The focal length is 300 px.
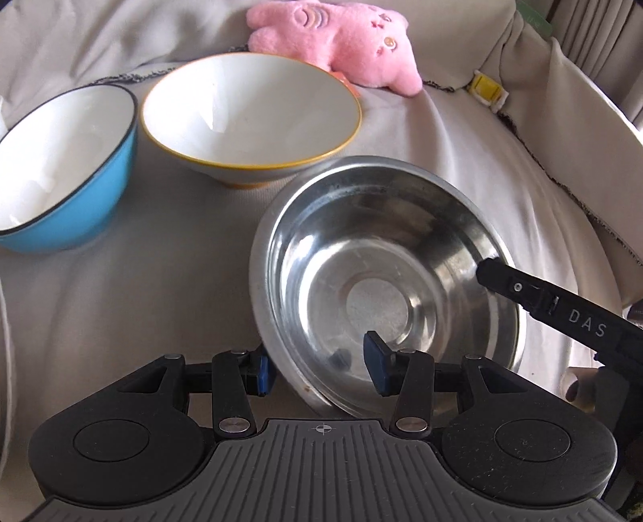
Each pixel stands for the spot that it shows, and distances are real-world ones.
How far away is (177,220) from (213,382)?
0.154 metres

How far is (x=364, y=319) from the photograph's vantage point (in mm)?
174

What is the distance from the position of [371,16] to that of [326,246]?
0.338 meters

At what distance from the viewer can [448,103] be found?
0.405 meters

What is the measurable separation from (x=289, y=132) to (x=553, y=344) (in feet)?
1.094

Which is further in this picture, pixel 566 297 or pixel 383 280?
pixel 383 280

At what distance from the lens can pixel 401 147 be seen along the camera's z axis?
0.295m

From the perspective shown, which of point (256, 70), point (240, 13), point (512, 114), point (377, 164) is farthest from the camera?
point (512, 114)

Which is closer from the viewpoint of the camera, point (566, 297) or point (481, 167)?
point (566, 297)

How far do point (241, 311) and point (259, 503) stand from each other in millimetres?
148

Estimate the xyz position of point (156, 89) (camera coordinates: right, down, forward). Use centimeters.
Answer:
(-12.2, -12.9, 16.9)

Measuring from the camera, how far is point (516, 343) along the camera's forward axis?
14.3cm

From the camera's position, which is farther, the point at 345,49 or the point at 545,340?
the point at 345,49

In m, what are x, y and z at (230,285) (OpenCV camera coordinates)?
(-0.059, 0.013, 0.186)

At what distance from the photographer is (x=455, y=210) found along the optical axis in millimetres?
180

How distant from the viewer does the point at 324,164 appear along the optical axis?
16.4cm

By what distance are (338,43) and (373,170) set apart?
254 mm

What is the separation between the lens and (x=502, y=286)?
149 millimetres

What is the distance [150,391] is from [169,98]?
0.663ft

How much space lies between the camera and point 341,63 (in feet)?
1.050

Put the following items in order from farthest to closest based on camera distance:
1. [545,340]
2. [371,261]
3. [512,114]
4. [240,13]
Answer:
[512,114] → [240,13] → [545,340] → [371,261]

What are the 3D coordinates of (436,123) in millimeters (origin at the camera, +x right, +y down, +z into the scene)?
(141, -175, 324)

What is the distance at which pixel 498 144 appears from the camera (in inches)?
15.40
